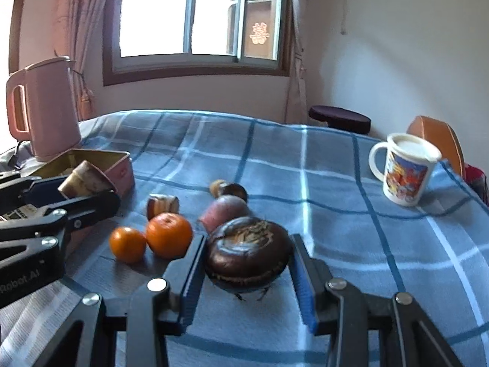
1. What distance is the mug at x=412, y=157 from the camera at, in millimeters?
I'd say 271mm.
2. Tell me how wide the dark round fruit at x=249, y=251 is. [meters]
I'd estimate 0.039m.
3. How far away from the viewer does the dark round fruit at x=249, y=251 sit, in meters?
0.097m from the camera.
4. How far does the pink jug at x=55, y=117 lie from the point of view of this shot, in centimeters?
Around 36.6cm.
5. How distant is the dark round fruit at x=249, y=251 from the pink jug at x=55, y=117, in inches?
Estimated: 20.9in.
